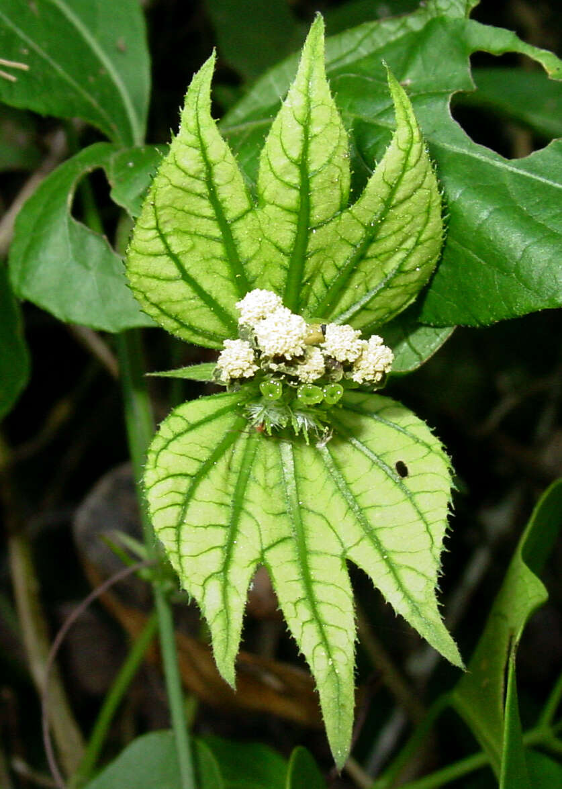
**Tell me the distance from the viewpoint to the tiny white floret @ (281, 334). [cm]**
About 13.9 cm.

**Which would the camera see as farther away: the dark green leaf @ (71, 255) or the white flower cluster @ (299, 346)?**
The dark green leaf is further.

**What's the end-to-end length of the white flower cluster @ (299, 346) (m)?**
Approximately 0.019 m.

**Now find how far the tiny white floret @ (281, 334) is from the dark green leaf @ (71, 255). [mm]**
approx 43 mm

